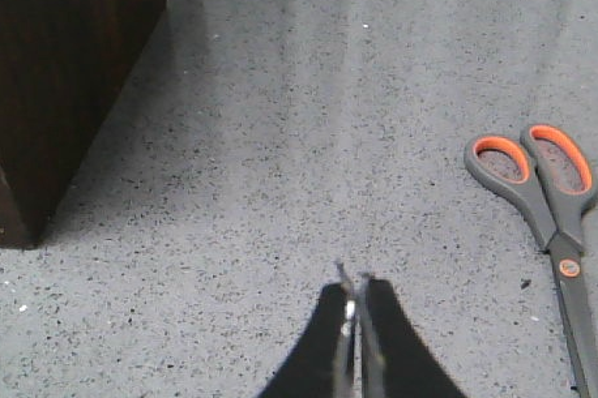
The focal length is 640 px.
the scissors located at <559, 239> side-to-side offset	0.12 m to the right
